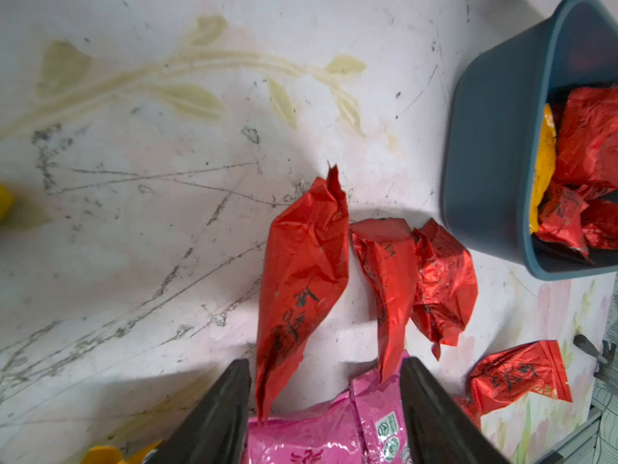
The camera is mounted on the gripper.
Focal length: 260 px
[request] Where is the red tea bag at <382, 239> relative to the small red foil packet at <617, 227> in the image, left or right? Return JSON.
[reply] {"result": "left"}
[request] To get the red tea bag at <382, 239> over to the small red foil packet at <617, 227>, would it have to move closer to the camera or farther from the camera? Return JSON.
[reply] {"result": "farther"}
